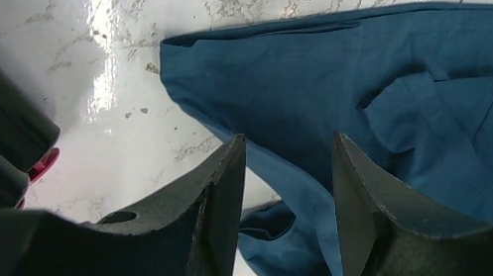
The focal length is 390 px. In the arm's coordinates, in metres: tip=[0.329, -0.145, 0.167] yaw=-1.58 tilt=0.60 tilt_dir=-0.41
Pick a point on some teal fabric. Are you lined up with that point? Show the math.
Teal fabric: at (423, 81)
Where the gripper would land if it went straight down: (235, 55)
Gap right in the picture ≈ 0.145 m
Gap up in the picture ≈ -0.026 m
Picture right, in the arm's axes = (cos(yaw), sin(yaw)) = (cos(-1.58), sin(-1.58)) = (-0.009, -1.000)
Picture up, in the arm's axes = (-sin(yaw), cos(yaw)) = (1.000, -0.009)
Move = gap right × picture right + gap up × picture up = 0.145 × (-0.009, -1.000) + (-0.026) × (1.000, -0.009) = (-0.027, -0.145) m
Target = tip + move = (0.329, -0.145) + (-0.027, -0.145) = (0.302, -0.290) m
Distance to move = √((-0.027)² + (-0.145)²) = 0.147 m
Lined up (within 0.02 m)? 0.147 ≥ 0.02, so no
